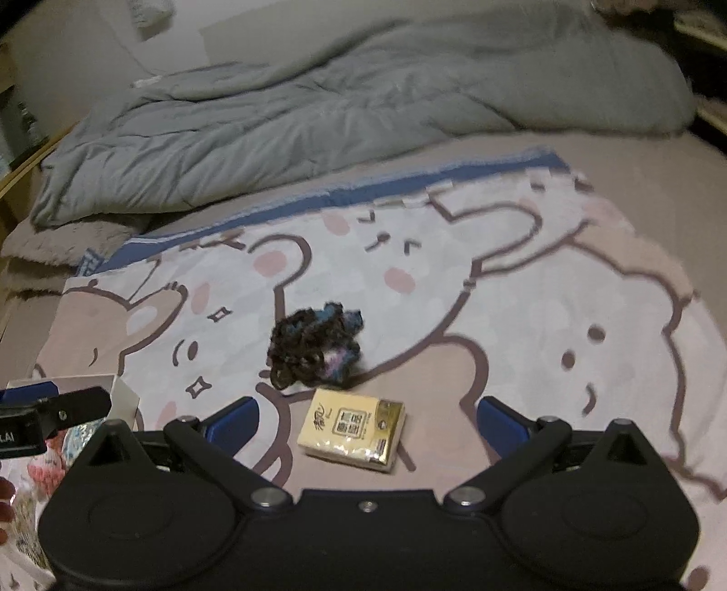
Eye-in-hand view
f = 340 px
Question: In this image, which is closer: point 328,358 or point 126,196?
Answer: point 328,358

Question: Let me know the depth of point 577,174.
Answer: around 424 mm

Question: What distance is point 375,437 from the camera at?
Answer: around 238 mm

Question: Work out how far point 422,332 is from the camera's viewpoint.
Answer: around 323 mm

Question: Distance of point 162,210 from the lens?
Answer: around 592 mm

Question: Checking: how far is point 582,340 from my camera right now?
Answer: around 273 mm

